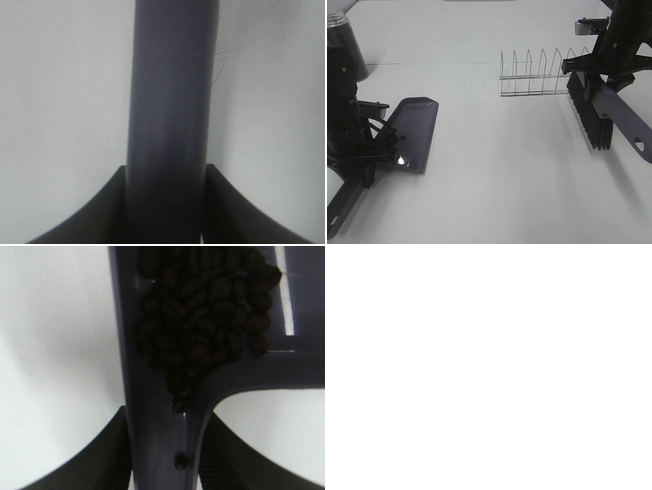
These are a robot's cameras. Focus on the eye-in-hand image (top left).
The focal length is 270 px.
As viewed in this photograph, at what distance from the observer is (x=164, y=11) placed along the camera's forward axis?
0.086 m

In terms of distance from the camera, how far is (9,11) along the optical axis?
20.3 centimetres

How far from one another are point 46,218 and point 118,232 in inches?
7.61

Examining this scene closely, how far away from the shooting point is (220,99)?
219 mm

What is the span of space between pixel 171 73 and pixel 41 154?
0.609 feet

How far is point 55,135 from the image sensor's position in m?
0.228

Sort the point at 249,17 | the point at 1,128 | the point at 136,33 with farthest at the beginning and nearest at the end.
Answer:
the point at 1,128 > the point at 249,17 > the point at 136,33

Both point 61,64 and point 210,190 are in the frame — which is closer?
point 210,190

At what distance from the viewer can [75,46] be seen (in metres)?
0.209

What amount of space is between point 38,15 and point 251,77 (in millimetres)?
172

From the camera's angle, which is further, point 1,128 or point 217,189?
point 1,128

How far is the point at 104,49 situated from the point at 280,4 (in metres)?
0.138

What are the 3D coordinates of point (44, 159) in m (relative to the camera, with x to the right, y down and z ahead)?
(-0.102, 0.032, 0.234)

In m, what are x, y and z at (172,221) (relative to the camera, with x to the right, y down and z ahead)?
(0.003, 0.034, 0.092)

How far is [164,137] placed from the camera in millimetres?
89

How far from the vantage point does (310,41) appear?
207mm

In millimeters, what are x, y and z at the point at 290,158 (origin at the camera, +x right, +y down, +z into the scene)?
(110, 32, 233)

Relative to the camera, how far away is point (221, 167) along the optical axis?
235mm

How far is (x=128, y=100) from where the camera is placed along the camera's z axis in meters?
0.220

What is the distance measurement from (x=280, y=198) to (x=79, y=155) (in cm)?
18.3

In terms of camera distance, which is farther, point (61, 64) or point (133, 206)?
point (61, 64)

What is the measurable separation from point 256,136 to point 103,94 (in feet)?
0.436

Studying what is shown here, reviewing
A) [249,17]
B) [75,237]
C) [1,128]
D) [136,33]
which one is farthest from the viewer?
[1,128]
